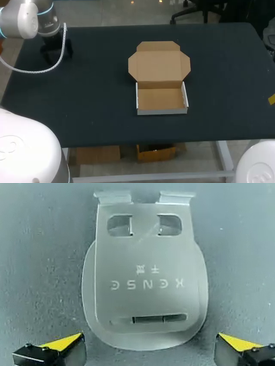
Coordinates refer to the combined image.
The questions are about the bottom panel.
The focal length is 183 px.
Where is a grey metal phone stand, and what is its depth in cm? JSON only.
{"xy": [142, 286], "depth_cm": 10.0}
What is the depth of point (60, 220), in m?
0.124
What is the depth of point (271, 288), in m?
0.130
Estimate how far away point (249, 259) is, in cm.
13.1
